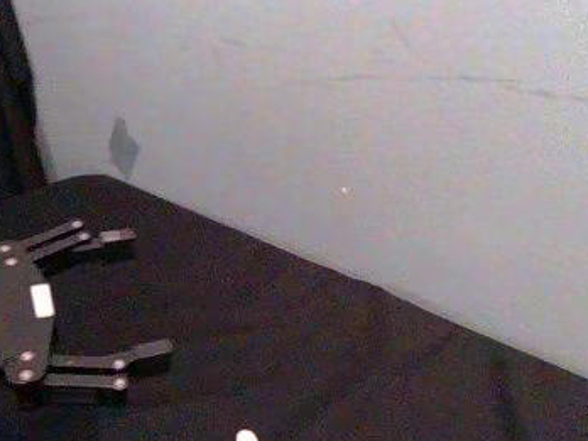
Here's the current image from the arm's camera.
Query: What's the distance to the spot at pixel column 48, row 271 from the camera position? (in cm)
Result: 33.7
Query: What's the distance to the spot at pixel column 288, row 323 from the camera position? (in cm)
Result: 50.7
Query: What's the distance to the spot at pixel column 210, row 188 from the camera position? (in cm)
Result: 66.7
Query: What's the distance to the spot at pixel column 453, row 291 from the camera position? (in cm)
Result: 49.8
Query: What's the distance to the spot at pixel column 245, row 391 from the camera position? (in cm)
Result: 43.9
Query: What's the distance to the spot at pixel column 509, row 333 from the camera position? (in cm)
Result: 47.7
